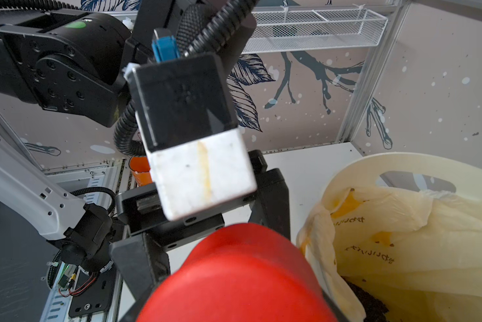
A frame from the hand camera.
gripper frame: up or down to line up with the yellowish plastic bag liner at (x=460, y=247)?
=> Down
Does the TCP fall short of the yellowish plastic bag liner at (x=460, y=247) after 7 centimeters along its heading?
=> Yep
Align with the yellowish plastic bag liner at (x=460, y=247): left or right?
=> Right!
